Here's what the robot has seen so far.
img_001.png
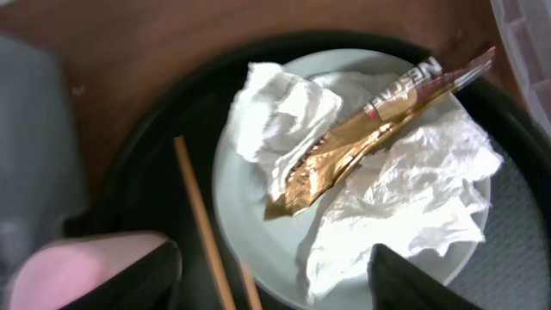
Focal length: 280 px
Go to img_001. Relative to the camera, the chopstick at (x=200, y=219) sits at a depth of 23.7 centimetres.
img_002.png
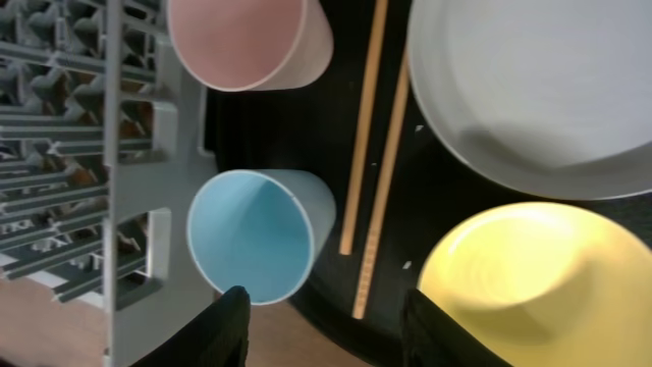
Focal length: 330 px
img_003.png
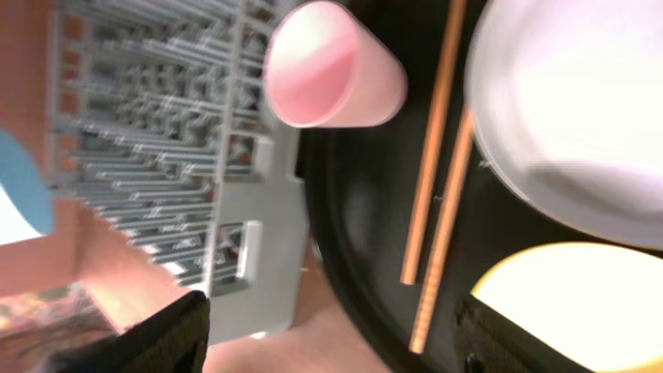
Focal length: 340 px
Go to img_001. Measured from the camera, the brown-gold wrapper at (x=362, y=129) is 18.6 centimetres away.
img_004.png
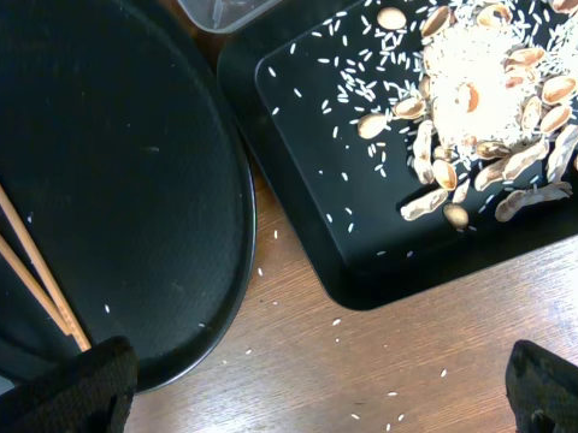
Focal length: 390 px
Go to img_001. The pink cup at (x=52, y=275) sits 17.4 centimetres from the camera.
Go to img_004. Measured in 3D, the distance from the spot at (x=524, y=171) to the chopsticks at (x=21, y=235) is 39.7 centimetres.
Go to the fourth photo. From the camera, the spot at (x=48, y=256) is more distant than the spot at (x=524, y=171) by 11.1 centimetres.
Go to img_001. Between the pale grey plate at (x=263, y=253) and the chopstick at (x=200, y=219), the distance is 6.2 centimetres.
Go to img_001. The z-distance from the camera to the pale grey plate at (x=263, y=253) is 21.8 centimetres.
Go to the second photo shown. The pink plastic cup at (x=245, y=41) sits 19.6 centimetres from the camera.
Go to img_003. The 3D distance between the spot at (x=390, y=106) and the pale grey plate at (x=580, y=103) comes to 11.4 centimetres.
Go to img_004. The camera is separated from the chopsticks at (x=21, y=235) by 34.8 centimetres.
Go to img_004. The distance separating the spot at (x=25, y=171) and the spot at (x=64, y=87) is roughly 8.1 centimetres.
